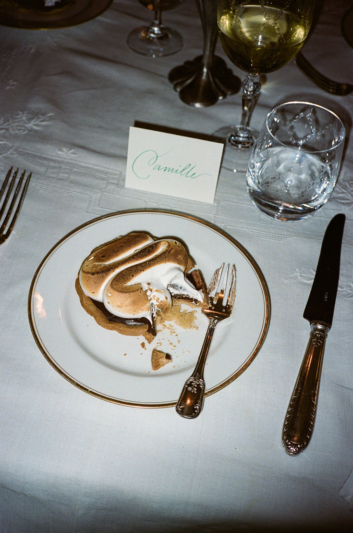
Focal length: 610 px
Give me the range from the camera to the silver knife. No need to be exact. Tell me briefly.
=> Looks like 533 mm.
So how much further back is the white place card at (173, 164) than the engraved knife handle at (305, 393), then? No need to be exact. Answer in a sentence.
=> My estimate is 141 mm.
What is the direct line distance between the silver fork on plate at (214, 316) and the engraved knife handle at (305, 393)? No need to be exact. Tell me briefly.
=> Approximately 100 mm.
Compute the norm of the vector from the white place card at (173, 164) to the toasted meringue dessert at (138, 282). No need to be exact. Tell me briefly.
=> ~162 mm
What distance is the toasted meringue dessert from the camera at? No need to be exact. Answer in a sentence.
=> I'd estimate 533 mm.
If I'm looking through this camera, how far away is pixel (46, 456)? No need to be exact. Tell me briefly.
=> Looks like 472 mm.
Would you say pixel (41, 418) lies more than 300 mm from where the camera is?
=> yes
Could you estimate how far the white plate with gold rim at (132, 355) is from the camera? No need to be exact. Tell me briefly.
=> About 515 mm.
